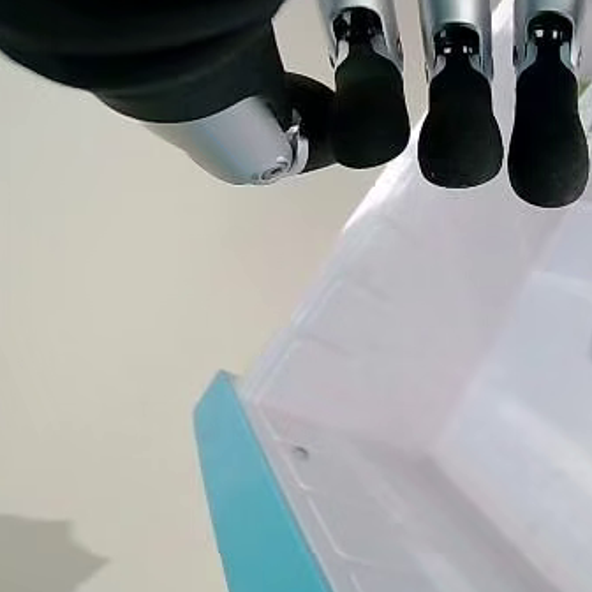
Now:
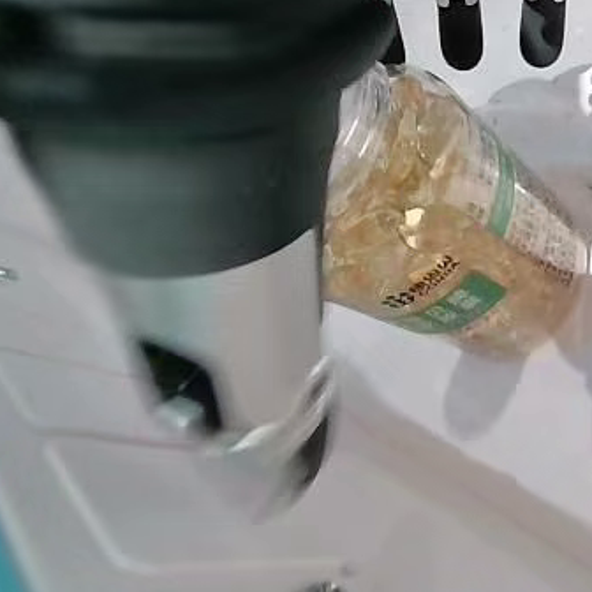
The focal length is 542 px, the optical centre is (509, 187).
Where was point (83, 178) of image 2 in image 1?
moved
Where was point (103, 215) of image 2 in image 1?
moved
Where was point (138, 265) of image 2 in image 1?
moved
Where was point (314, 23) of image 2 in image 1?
on the gripper
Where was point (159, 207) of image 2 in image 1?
moved
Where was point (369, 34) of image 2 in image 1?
on the gripper
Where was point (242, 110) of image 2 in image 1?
on the gripper
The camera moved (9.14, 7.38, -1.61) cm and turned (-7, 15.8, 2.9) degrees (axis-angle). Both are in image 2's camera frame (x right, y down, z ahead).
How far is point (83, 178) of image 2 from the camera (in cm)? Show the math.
Match in image 1: it moved, so can't triangulate
Depth ≈ 5.0 cm
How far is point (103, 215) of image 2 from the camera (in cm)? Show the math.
Match in image 1: it moved, so can't triangulate
Depth ≈ 5.3 cm
